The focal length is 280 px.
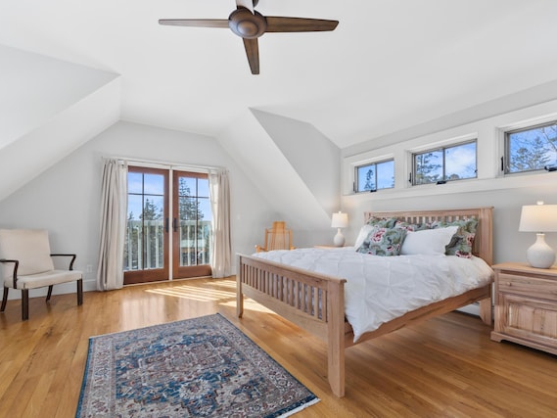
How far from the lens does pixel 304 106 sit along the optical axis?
3.87 meters

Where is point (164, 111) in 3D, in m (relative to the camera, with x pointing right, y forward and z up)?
(-1.67, 4.02, 1.43)

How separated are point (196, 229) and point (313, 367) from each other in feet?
11.9

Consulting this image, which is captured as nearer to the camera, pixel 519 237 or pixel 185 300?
pixel 519 237

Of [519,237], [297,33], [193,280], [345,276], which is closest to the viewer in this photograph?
[345,276]

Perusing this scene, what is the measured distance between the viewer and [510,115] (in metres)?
2.88

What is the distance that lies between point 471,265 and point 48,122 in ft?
13.9

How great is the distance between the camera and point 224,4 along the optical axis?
2.05 m

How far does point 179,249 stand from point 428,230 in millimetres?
3876

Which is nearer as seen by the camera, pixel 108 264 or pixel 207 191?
pixel 108 264

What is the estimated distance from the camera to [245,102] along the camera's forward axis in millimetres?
3715

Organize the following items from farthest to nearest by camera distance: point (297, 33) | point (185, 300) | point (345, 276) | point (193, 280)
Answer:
point (193, 280)
point (185, 300)
point (297, 33)
point (345, 276)

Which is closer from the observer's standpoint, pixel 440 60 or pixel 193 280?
pixel 440 60

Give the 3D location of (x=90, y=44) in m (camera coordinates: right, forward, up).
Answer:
(-1.66, 2.42, 1.45)

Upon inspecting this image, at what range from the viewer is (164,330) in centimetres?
263

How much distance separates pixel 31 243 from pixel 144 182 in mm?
1694

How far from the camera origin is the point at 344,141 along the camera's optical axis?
4.73 m

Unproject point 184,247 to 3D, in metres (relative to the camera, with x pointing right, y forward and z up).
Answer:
(-1.69, 4.93, -0.69)

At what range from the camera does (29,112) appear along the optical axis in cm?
245

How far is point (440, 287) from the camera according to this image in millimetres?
2272

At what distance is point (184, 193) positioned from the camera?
495cm

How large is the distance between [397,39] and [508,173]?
1875 mm

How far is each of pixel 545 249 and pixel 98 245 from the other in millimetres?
5297
